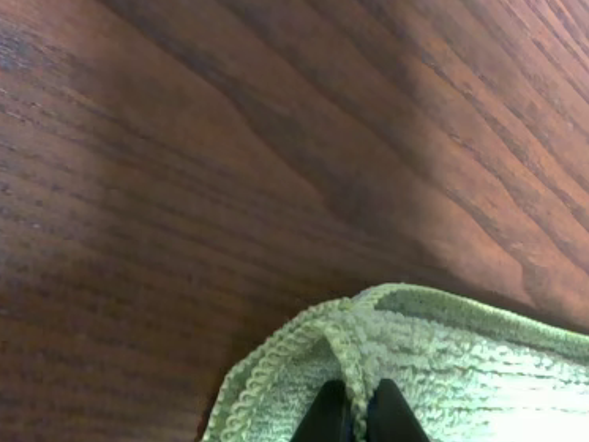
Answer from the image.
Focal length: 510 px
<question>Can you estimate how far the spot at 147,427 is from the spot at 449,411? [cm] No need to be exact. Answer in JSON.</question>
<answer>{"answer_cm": 8}</answer>
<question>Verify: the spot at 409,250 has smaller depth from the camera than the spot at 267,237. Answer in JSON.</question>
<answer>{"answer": false}</answer>
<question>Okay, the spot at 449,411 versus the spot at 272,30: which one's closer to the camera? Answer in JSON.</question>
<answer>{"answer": "spot at 272,30"}</answer>
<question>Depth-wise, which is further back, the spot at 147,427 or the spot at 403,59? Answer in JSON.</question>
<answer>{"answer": "spot at 403,59"}</answer>
